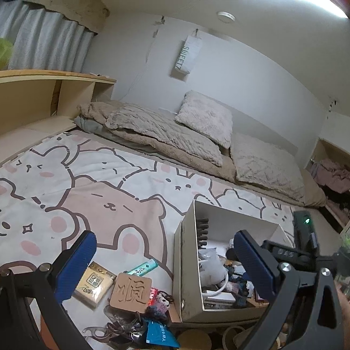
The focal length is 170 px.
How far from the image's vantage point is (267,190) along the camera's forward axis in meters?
0.953

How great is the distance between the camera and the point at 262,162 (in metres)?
0.969

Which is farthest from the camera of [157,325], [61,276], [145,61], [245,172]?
[145,61]

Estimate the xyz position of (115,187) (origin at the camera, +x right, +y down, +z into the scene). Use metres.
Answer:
(-0.194, 0.039, 0.514)

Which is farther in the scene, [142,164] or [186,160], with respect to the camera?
[186,160]

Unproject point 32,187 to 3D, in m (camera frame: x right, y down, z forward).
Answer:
(-0.386, 0.029, 0.323)

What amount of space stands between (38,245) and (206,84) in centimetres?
130.4

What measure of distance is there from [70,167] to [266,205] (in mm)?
938

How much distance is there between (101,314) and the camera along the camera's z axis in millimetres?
179

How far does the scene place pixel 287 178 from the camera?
985 mm

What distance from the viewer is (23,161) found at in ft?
1.211

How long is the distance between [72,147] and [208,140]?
762 mm

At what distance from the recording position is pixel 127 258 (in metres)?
0.314

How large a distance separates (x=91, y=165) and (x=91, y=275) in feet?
1.406

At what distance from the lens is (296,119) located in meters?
1.170

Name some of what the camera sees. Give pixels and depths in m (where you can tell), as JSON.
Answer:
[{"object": "wooden shelf", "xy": [17, 113]}, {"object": "green tube", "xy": [142, 268], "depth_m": 0.300}, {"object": "blue card", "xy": [161, 334]}, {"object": "wooden tag", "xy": [131, 292], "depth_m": 0.220}, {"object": "white cardboard box", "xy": [187, 258], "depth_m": 0.277}, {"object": "yellow packet", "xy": [94, 284], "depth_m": 0.206}]

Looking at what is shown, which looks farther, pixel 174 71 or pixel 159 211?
pixel 174 71

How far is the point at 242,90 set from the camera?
1103mm
